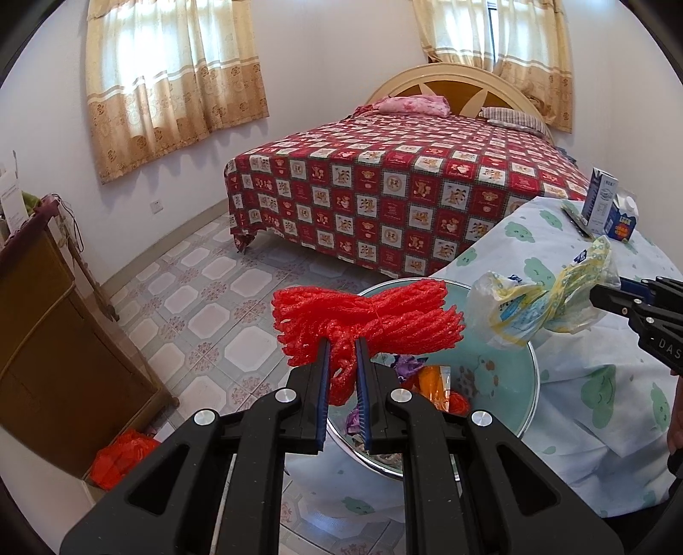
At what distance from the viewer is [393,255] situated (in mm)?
954

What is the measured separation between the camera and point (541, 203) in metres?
0.42

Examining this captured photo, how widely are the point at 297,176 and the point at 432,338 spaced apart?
3.187 feet

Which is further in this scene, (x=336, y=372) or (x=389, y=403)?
(x=336, y=372)

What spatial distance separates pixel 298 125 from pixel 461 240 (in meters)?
2.39

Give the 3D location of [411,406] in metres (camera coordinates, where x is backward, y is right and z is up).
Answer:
(-0.069, 0.020, -0.037)

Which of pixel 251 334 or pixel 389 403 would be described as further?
pixel 251 334

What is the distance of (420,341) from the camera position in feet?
0.44

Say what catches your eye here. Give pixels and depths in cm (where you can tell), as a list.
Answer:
- round teal basin (504, 380): 24.2 cm
- red foam net (367, 320)
- bed (406, 179): 74.6 cm
- bag (542, 305): 15.7 cm
- wooden cabinet (51, 342)

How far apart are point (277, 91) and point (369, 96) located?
3.259 ft

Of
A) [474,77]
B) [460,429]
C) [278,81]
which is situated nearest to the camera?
[460,429]

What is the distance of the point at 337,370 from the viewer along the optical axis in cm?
11.1

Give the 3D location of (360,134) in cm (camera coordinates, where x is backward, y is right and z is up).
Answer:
(-114.6, 9.2, 71.6)

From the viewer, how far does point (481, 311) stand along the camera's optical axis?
17.6cm

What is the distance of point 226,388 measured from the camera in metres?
0.84

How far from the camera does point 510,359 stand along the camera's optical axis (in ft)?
0.77

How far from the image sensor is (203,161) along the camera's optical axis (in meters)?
1.72

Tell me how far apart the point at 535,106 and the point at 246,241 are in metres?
2.71
